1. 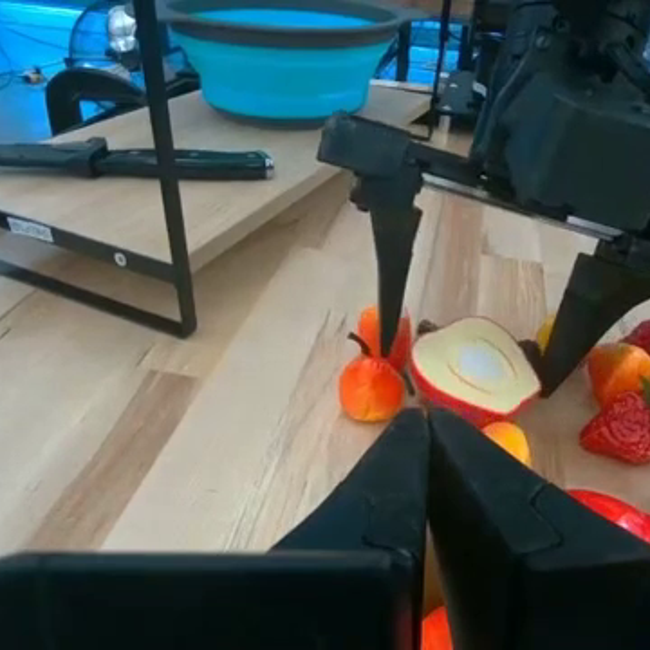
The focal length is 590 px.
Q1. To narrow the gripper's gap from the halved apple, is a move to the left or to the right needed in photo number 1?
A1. right

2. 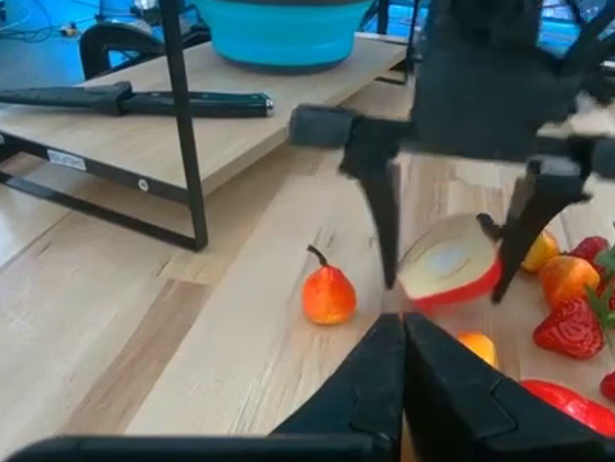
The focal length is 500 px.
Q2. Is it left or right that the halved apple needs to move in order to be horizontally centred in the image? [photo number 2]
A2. left

